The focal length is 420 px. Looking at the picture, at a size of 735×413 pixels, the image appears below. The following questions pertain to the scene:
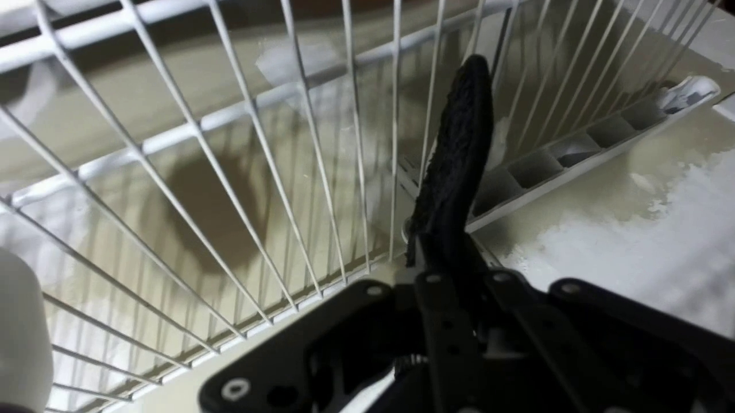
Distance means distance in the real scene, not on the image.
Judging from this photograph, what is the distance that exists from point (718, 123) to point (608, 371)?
629 mm

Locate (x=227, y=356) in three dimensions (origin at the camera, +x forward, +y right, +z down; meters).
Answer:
(0.395, -0.134, 0.138)

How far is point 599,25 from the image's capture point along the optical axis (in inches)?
11.88

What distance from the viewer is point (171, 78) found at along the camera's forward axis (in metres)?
0.156

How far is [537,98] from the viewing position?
318 millimetres

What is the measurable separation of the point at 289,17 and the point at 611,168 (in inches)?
18.45

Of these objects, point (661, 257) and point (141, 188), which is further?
point (141, 188)

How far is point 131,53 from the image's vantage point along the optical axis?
2.053ft

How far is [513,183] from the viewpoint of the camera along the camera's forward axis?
14.47 inches

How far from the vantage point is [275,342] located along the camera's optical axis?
97mm

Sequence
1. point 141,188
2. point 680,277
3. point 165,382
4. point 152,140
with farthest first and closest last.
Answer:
1. point 141,188
2. point 680,277
3. point 165,382
4. point 152,140

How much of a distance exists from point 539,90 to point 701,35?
52.3cm

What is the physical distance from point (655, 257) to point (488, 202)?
0.735ft

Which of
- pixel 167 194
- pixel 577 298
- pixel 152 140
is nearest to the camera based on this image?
pixel 577 298

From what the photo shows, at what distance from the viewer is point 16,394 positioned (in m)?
0.141

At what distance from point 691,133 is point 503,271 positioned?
55.8 centimetres

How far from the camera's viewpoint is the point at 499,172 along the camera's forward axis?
37.3cm

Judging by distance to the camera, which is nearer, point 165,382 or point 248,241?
point 165,382

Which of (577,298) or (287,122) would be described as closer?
(577,298)

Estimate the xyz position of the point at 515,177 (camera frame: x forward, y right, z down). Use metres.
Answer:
(0.371, 0.128, -0.028)

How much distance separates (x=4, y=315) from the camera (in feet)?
0.490

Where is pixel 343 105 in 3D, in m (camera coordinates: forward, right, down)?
(0.576, -0.036, -0.142)

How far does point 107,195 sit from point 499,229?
45.7cm
